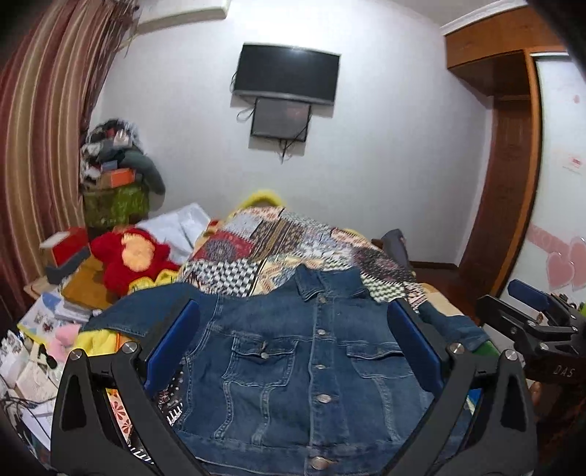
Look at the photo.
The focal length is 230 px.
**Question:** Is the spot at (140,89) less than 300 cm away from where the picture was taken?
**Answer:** yes

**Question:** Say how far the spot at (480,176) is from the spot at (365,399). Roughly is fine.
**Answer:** 249 cm

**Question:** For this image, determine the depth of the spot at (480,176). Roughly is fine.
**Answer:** 168 cm

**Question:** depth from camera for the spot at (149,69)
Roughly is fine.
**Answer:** 119 cm

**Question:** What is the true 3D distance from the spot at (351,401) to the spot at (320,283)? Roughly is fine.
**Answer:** 34 cm

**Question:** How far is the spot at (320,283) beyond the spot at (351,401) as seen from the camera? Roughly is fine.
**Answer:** 33 cm

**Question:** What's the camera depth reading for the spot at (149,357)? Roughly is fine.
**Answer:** 6 cm

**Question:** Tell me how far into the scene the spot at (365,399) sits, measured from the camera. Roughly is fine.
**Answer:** 22 cm

